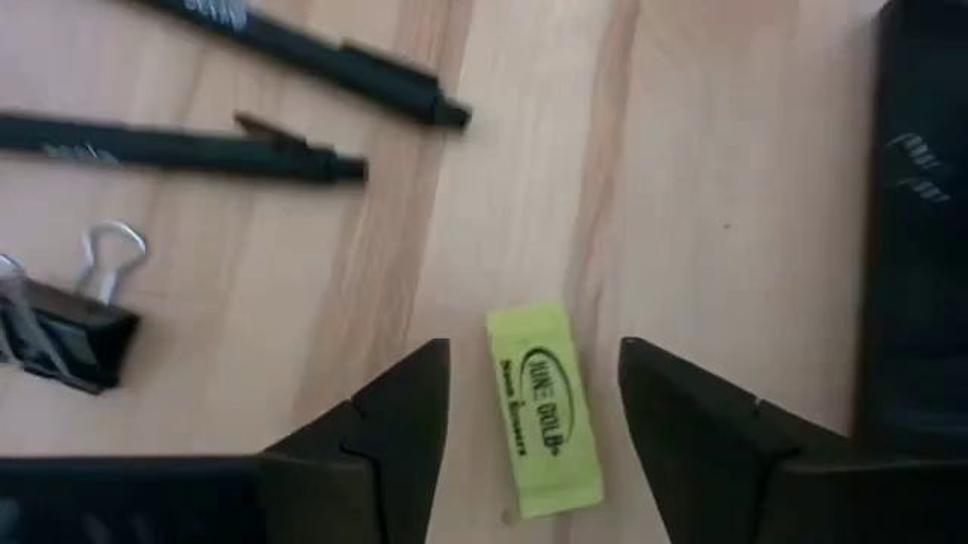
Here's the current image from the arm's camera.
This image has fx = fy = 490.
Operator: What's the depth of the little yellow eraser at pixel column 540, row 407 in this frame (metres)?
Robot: 0.119 metres
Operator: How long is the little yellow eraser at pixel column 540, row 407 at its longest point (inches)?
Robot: 2.0 inches
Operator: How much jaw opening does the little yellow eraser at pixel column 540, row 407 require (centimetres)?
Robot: 2.1 centimetres
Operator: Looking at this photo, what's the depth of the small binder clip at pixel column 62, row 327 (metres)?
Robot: 0.108 metres
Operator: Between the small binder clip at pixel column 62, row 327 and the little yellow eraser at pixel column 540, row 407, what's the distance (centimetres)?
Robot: 11.1 centimetres
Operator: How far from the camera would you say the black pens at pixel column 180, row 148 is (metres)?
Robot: 0.123 metres
